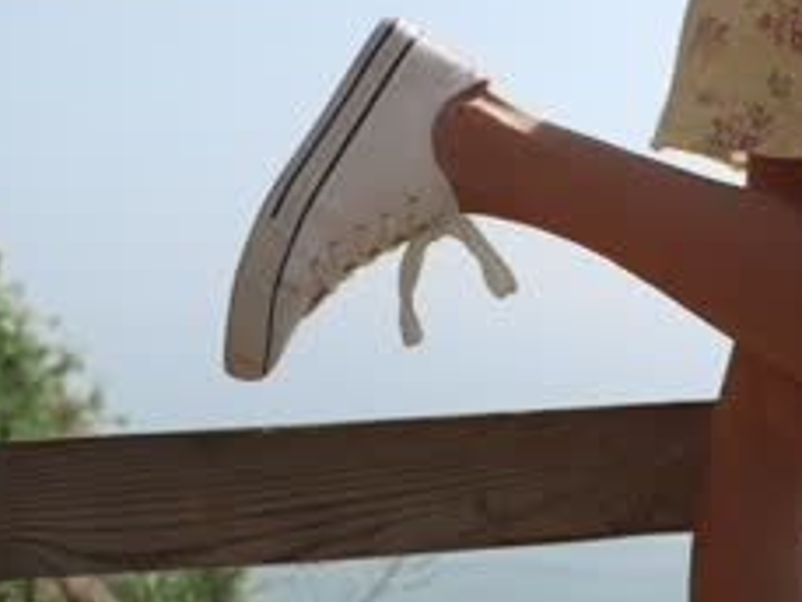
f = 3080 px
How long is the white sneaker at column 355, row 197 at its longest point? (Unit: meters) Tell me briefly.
My estimate is 0.26 m.
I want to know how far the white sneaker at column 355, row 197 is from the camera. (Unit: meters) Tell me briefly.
The depth is 2.02 m.
